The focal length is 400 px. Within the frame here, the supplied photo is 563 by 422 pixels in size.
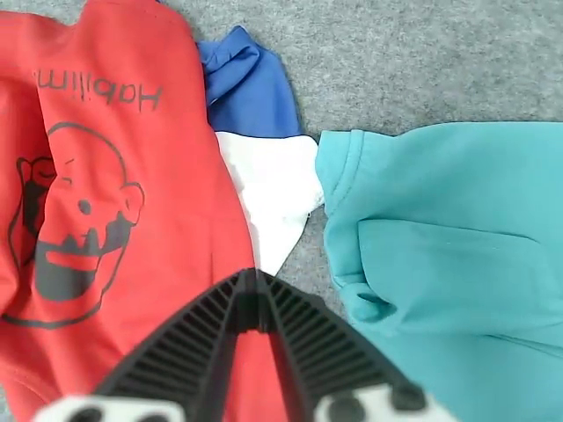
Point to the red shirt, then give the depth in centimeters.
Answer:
(175, 168), 23.2 centimeters

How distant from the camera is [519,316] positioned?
9.58 inches

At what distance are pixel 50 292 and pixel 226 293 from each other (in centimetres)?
16.7

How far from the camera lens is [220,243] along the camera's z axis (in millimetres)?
231

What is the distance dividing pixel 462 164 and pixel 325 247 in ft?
0.323

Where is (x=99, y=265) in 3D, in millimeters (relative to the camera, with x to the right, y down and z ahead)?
(-111, 33, 245)

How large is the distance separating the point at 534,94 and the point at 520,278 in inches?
4.90

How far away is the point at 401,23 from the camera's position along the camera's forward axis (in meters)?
0.289

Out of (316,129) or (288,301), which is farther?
(316,129)

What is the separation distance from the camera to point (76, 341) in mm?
229

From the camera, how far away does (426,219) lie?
24.9 cm

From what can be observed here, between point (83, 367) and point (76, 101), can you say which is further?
point (76, 101)

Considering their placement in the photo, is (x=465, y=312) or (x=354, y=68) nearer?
(x=465, y=312)

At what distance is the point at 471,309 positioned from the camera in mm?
240

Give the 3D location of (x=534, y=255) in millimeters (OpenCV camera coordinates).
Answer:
(158, 27, 248)

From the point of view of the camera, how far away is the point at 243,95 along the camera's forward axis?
0.278 m

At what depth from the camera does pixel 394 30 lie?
11.34 inches

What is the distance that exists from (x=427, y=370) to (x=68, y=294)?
22.1 centimetres
